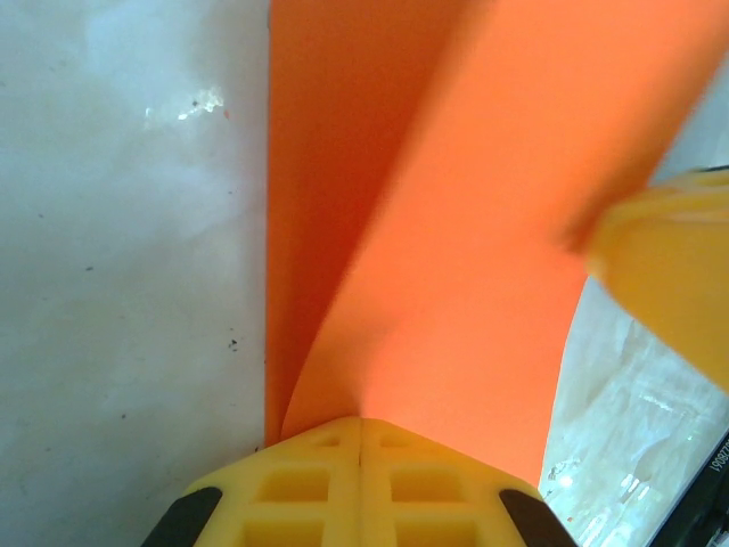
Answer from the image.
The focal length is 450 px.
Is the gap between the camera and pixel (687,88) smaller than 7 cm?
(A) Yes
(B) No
(B) No
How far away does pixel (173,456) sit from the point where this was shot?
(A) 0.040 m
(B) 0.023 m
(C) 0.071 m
(C) 0.071 m
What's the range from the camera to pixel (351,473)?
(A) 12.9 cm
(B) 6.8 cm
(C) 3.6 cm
(B) 6.8 cm
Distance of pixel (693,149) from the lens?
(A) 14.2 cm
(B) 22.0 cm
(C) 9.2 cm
(A) 14.2 cm
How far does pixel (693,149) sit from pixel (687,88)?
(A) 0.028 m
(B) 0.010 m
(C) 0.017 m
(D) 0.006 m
(A) 0.028 m
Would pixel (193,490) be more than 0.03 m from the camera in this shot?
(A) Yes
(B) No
(A) Yes
